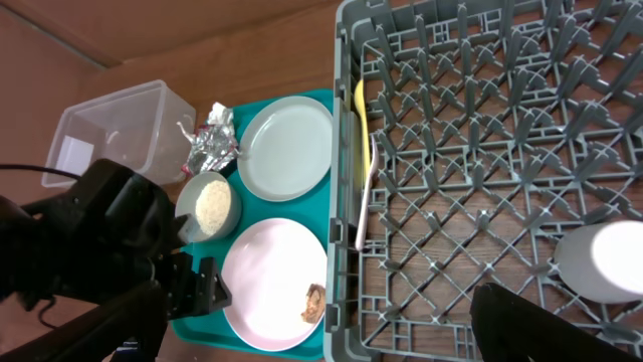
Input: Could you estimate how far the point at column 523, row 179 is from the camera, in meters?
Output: 0.384
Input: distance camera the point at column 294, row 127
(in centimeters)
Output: 56.5
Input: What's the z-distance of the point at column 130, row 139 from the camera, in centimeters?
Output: 75.3
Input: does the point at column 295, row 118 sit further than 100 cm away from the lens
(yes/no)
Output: No.
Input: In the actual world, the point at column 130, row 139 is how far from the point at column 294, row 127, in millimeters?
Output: 439
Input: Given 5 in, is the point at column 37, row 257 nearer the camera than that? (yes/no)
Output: No.
